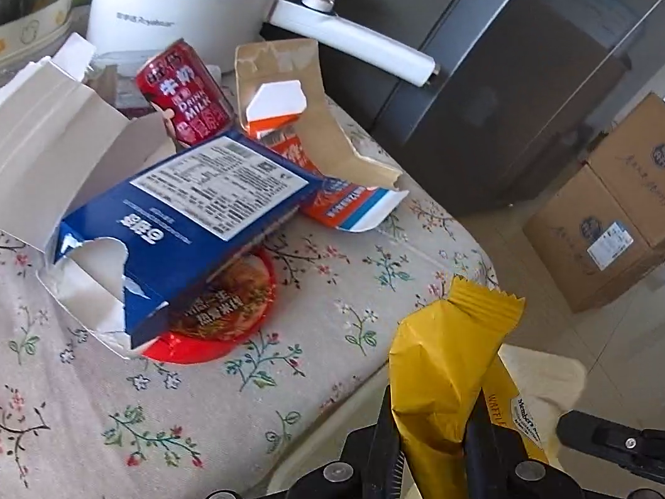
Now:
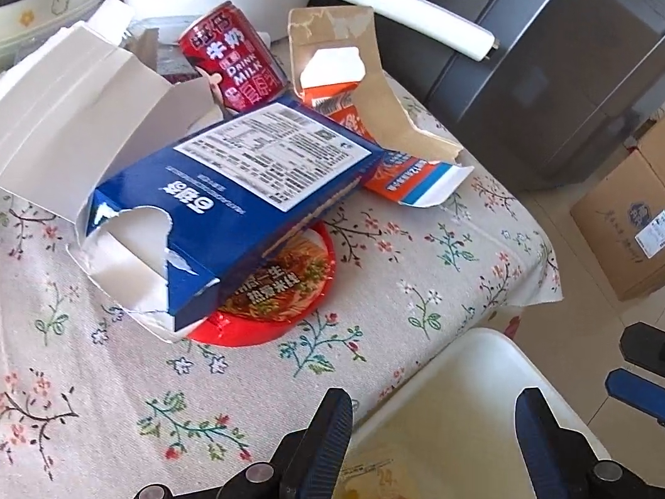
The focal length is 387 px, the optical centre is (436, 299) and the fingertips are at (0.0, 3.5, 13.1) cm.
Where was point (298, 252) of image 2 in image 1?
[242, 277]
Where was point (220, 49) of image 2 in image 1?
[172, 86]
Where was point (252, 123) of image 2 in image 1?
[200, 157]
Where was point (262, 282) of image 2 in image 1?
[209, 305]
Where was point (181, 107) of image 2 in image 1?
[137, 142]
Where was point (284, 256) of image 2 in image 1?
[229, 281]
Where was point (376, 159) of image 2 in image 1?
[316, 187]
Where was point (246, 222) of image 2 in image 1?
[192, 251]
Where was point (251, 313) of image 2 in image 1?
[199, 333]
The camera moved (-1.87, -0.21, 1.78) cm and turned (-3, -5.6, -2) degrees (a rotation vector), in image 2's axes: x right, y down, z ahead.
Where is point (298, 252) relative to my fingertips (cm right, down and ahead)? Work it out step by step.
Match in image 1: (242, 277)
Lens distortion: too large to triangulate
Estimated depth ≈ 21.0 cm
Right of the camera ≈ -7.9 cm
Down from the camera ≈ -2.6 cm
From the fingertips = (right, down, depth) - fingertips = (-7.9, -2.6, 21.0) - (0.0, 3.5, 13.1) = (-7.9, -6.1, 7.9) cm
Would the fingertips close on that exact spot? no
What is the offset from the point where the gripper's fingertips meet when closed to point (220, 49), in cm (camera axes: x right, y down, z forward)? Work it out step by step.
Match in image 1: (172, 86)
Lens distortion: too large to triangulate
Estimated depth ≈ 18.9 cm
Right of the camera ≈ -14.5 cm
Down from the camera ≈ -16.8 cm
From the fingertips = (right, down, depth) - fingertips = (-14.5, -16.8, 18.9) - (0.0, 3.5, 13.1) = (-14.5, -20.3, 5.8) cm
Would the fingertips close on that exact spot? no
